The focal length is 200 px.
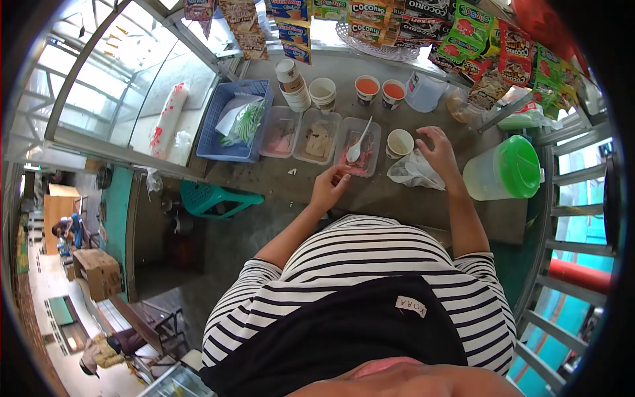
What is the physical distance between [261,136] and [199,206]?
0.757m

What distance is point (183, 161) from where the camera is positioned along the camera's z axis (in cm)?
57.0

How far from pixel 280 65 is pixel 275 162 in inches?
11.84

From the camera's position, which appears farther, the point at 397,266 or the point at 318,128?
the point at 318,128

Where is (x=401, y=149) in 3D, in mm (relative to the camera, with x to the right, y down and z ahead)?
(283, -171, 568)

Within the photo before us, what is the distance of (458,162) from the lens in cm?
57.8

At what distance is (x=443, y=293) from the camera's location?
0.595 ft

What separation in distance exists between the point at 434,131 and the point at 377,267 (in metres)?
0.369

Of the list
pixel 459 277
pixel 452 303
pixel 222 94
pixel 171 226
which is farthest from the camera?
pixel 171 226

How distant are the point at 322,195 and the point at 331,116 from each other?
0.293 meters

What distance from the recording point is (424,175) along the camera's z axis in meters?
0.551

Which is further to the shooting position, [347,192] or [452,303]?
[347,192]

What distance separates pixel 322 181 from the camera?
0.494m

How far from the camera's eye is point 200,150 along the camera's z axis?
1.959ft

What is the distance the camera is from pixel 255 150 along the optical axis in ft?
1.968

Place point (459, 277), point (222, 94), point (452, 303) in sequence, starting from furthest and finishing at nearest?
point (222, 94)
point (459, 277)
point (452, 303)

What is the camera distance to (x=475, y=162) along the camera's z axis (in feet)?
1.566

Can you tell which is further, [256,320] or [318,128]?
[318,128]

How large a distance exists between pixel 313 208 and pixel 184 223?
5.503 ft

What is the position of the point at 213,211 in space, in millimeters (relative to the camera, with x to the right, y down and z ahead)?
(-736, 51, 1443)

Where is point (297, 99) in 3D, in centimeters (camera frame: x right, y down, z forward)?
(-3.5, -31.6, 55.2)

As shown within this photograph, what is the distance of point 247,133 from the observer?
0.558m

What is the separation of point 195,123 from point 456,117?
2.977 feet
